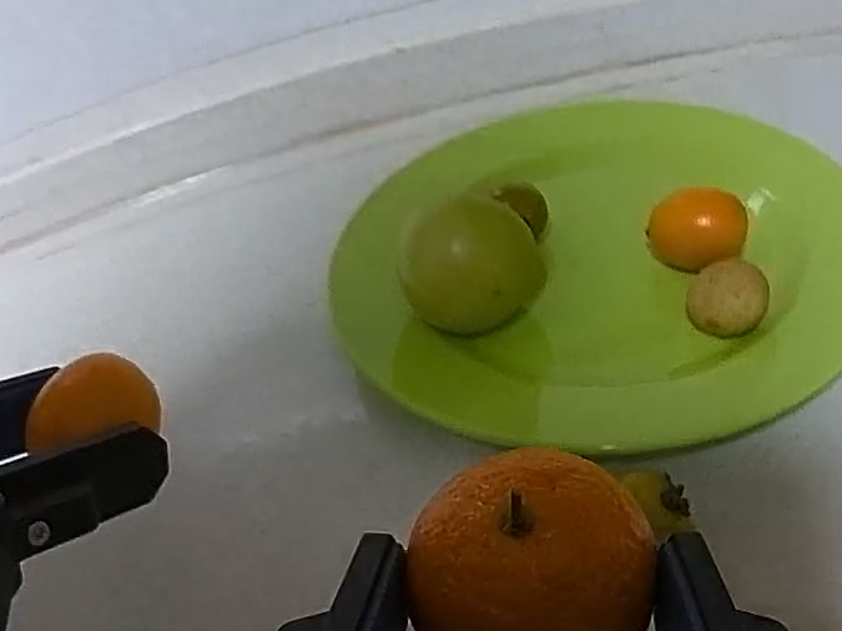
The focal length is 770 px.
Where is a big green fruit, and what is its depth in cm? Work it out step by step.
Location: (470, 262)
Edges: (407, 302), (527, 229)
Size in the image = √((527 − 407)² + (302 − 229)²) = 140 px
Physical size ≈ 4.9 cm
Distance = focal length × physical size / size in the image = 770 × 4.9 / 140 = 27.0 cm
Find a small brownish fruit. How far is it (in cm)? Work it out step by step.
Location: (726, 297)
Edges: (686, 299), (770, 299)
Size in the image = 770 − 686 = 84 px
Physical size ≈ 2.9 cm
Distance = focal length × physical size / size in the image = 770 × 2.9 / 84 = 26.6 cm
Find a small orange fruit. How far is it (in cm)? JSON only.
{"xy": [697, 228], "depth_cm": 27.6}
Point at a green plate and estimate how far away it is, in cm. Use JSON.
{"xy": [832, 337], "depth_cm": 24.2}
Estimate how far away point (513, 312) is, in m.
0.270
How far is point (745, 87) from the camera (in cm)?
41.9
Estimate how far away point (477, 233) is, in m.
0.256
